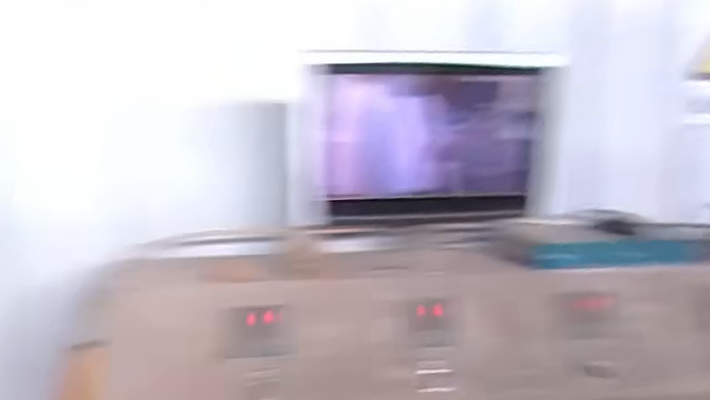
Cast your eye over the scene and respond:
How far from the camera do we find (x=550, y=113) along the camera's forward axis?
1.368 metres

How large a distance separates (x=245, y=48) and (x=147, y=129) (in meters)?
0.369

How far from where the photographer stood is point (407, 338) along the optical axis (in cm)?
96.6

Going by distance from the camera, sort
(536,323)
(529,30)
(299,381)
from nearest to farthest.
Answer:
(299,381) → (536,323) → (529,30)

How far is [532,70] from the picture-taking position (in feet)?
3.304

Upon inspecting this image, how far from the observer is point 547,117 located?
136.6 cm

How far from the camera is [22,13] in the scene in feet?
5.098

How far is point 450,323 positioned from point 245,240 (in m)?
0.343

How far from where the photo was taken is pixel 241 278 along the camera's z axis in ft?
3.348

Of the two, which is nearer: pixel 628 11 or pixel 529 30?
pixel 628 11

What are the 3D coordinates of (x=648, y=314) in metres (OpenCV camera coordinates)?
(0.422, 0.165, 0.977)

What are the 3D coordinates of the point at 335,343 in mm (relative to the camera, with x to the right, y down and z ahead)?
(-27, 200, 948)

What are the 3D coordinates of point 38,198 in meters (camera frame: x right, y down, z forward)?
(-0.780, -0.003, 1.673)

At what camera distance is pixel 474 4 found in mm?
1560

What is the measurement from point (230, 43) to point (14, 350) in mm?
972

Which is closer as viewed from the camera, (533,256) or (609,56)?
(533,256)

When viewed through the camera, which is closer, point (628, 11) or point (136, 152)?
point (628, 11)

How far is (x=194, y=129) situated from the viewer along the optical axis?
1.777m

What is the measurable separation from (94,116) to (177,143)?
0.698 ft

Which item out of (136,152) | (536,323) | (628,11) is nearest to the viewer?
(536,323)

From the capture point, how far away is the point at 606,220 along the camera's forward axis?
3.460 feet

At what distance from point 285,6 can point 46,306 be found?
99.1 cm

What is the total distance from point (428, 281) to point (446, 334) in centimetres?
9.3
